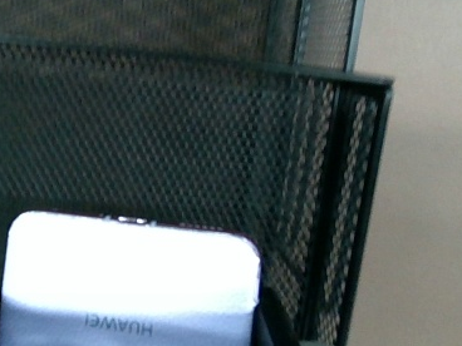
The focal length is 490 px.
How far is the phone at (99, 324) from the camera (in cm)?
14.7
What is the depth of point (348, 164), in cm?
16.9
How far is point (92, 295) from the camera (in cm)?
14.6
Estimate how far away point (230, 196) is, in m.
0.295
